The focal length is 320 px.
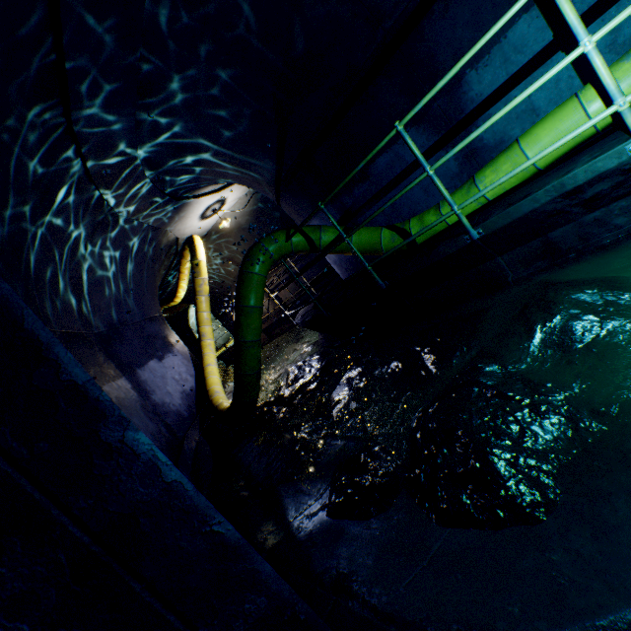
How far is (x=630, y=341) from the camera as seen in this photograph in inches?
75.0

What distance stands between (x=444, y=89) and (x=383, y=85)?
0.76 meters

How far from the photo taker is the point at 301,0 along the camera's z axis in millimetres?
3551

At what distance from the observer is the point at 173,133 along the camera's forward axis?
4.95m

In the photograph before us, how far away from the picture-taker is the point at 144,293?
8055 millimetres

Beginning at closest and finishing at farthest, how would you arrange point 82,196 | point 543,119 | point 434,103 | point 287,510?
point 287,510 → point 543,119 → point 434,103 → point 82,196

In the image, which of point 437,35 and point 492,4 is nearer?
point 492,4

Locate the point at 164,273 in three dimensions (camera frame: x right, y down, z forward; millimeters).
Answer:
(-5584, -1546, 11641)

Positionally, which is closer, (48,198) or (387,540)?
(387,540)

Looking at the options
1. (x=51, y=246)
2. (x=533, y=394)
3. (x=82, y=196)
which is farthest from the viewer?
(x=82, y=196)

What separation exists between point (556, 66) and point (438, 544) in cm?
315

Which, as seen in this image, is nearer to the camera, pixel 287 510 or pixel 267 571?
pixel 267 571

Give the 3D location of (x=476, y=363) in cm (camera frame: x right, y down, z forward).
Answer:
(130, 39, 254)

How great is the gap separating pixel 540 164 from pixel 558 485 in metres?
2.96

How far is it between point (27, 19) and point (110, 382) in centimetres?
432

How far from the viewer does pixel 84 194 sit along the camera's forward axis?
16.3 feet

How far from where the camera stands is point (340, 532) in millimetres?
2002

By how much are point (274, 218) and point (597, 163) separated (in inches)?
401

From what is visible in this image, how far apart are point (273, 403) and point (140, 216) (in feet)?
15.9

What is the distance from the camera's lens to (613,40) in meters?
2.89

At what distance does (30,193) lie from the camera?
12.6 ft

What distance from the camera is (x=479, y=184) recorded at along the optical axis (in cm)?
347

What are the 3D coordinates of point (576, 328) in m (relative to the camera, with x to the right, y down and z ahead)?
(1.76, 0.09, 2.13)
